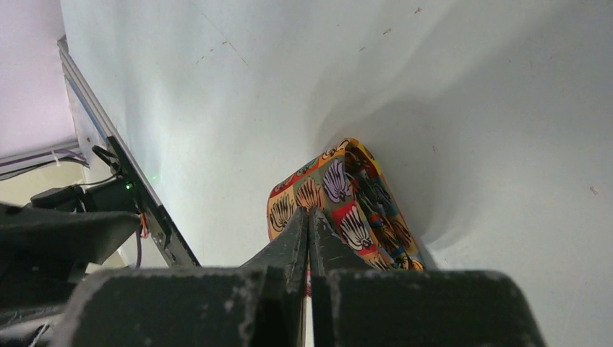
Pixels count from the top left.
which one is more distant pixel (455, 80) or pixel (58, 305)
Format: JSON
=> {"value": "pixel (58, 305)"}
which one is more distant pixel (453, 160) or pixel (262, 239)
Format: JSON
=> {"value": "pixel (262, 239)"}
which one is more distant pixel (371, 23) or pixel (83, 139)
Format: JSON
=> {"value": "pixel (83, 139)"}
For the log: distance between pixel (83, 139) and pixel (453, 160)? In millimetres, please. Format: JSON
=> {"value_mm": 775}
What is the distance between pixel (419, 241) and pixel (455, 80), measured point to point? In millimetres, please. Format: JSON
=> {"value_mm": 82}
If I'm looking through this camera, how far away is pixel (419, 241)? In millimetres, please. Format: JSON
=> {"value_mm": 161}
Based on this photo, what's the distance between pixel (262, 239) and pixel (58, 305)? In millimetres, please. Format: JSON
=> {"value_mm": 148}
